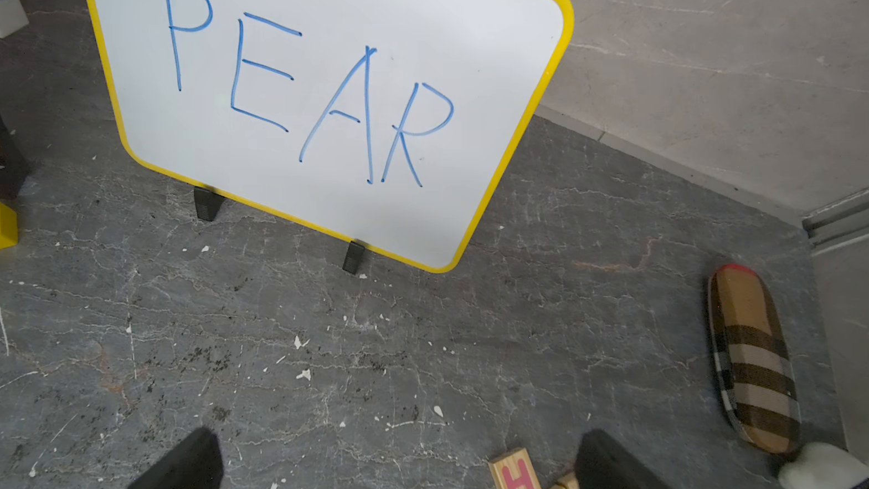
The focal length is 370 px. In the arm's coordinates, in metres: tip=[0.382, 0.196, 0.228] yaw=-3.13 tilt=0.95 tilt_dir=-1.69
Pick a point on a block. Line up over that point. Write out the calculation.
Block: at (512, 469)
Going straight down, the gripper lands at: (355, 439)
Gap right in the picture ≈ 0.120 m
Gap up in the picture ≈ -0.017 m
Picture right, in the arm's axes = (cos(yaw), sin(yaw)) = (cos(-3.13), sin(-3.13)) = (-1.000, -0.012)
Picture up, in the arm's axes = (-sin(yaw), cos(yaw)) = (0.012, -1.000)
Move = gap right · picture right + gap up · picture up = 0.120 · (-1.000, -0.012) + (-0.017) · (0.012, -1.000) = (-0.120, 0.016) m
Goal = tip + move = (0.382, 0.196) + (-0.120, 0.016) = (0.262, 0.212) m
Length of the move = √((-0.120)² + 0.016²) = 0.121 m
Lined up before the move (within 0.02 m)? 0.121 ≥ 0.02, so no
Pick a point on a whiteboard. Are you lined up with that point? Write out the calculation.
Whiteboard: at (331, 62)
Going straight down, the gripper lands at: (355, 439)
Gap right in the picture ≈ -0.040 m
Gap up in the picture ≈ 0.201 m
Picture right, in the arm's axes = (cos(yaw), sin(yaw)) = (cos(-3.13), sin(-3.13)) = (-1.000, -0.012)
Picture up, in the arm's axes = (-sin(yaw), cos(yaw)) = (0.012, -1.000)
Move = gap right · picture right + gap up · picture up = -0.040 · (-1.000, -0.012) + 0.201 · (0.012, -1.000) = (0.042, -0.201) m
Goal = tip + move = (0.382, 0.196) + (0.042, -0.201) = (0.424, -0.005) m
Length of the move = √(0.042² + (-0.201)²) = 0.205 m
Lined up (within 0.02 m)? 0.205 ≥ 0.02, so no
